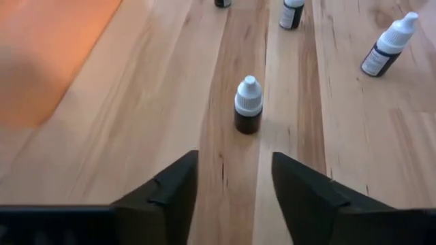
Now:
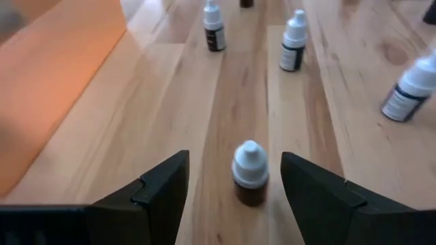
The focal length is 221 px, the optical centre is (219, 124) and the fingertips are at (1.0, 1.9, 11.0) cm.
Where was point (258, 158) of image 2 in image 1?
[256, 89]
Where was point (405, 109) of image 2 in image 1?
[379, 65]
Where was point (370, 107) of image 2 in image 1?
[353, 63]
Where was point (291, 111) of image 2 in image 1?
[285, 64]
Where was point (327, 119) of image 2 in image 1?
[315, 72]
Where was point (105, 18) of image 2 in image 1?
out of view
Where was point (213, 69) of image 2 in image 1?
[219, 25]
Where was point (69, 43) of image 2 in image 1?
out of view
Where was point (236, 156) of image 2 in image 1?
[238, 89]
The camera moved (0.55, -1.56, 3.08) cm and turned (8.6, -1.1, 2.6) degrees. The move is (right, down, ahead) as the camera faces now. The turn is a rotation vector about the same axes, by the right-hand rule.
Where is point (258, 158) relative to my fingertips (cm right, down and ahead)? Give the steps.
Match in image 1: (256, 89)
Lens distortion: small
With the camera's turn undone = (256, 89) rotated by (-8.6, 1.1, -2.6) degrees = (259, 121)
Disparity in y = 121 - 158 = -37 px
Pixels from centre = 121 - 124 = -3 px
Depth = (focal length * move down - pixels from centre * move ahead) / disparity = (221 * (-1.56) - (-3) * 3.08) / (-37) = (-344.76 - (-9.24)) / (-37) = -335.52 / (-37) = 9.1 cm
Right of the camera = (x - centre x) * depth / focal length = (258 - 219) * 9.1 / 221 = 1.6 cm
Down from the camera = (y - centre y) * depth / focal length = (158 - 124) * 9.1 / 221 = 1.4 cm
Offset = (right, down, depth) - fingertips = (1.6, 1.4, 9.1) - (1.0, 1.9, 11.0) = (0.6, -0.5, -1.9) cm
Between the fingers? maybe
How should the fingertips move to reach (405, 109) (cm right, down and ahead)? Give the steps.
Match in image 1: (379, 65)
Lens distortion: small
With the camera's turn undone = (379, 65) rotated by (-8.6, 1.1, -2.6) degrees = (378, 92)
Disparity in x = 378 - 405 = -27 px
Pixels from centre = 378 - 219 = 159 px
Depth = (focal length * move right - pixels from centre * move ahead) / disparity = (221 * 0.55 - 159 * 3.08) / (-27) = (121.55 - 489.72) / (-27) = -368.17 / (-27) = 13.6 cm
Right of the camera ~ 11.6 cm
Down from the camera ~ -0.9 cm
Offset = (right, down, depth) - fingertips = (11.6, -0.9, 13.6) - (1.0, 1.9, 11.0) = (10.6, -2.8, 2.6) cm
Between the fingers? no
